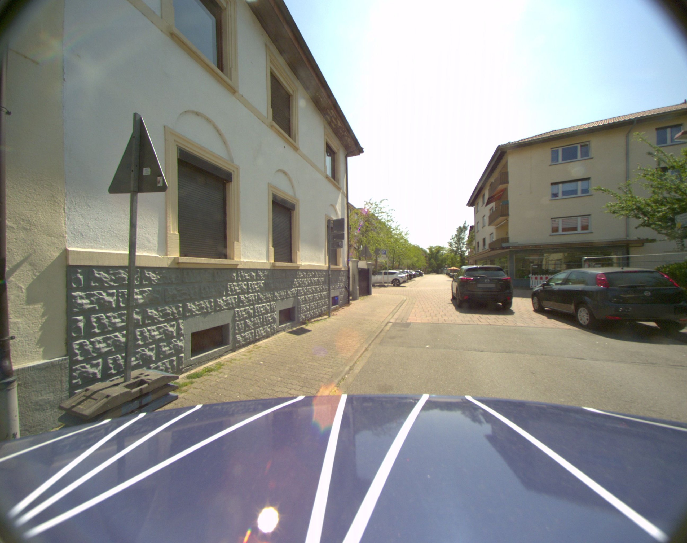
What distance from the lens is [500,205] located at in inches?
979

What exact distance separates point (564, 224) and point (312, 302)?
22.7 meters

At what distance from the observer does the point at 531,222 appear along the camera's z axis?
20.0 meters

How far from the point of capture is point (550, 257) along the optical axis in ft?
73.1

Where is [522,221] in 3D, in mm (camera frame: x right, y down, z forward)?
(14917, -4398, 20301)

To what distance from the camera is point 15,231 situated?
2.02m

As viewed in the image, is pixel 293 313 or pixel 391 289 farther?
pixel 391 289

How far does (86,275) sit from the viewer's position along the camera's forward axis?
2.39 meters

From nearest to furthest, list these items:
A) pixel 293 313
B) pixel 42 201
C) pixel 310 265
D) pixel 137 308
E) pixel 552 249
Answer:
1. pixel 42 201
2. pixel 137 308
3. pixel 293 313
4. pixel 310 265
5. pixel 552 249

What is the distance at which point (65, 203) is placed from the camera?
90.4 inches

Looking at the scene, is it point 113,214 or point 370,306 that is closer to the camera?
point 113,214

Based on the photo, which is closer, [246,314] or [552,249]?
[246,314]

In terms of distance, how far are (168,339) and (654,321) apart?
908 centimetres

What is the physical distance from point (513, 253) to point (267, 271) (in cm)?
2236

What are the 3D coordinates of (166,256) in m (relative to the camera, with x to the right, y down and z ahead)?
(-2.32, -0.23, 3.13)

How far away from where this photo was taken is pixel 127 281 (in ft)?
8.92

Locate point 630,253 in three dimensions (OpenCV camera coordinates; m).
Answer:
(20.69, -1.50, 17.50)

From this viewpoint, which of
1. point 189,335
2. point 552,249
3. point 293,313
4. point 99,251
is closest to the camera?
point 99,251

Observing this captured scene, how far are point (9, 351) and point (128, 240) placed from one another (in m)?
1.31

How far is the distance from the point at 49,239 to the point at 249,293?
2.63 meters

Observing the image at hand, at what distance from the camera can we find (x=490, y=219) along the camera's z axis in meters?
25.1

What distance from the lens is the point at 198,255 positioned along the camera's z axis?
12.2 feet

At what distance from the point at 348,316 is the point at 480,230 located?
3156 cm
